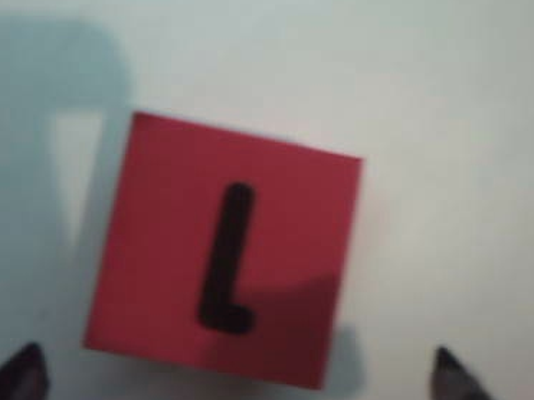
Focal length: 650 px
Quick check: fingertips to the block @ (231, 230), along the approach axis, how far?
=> ~4.4 cm
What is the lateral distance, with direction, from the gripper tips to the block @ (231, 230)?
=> 0.6 cm to the left
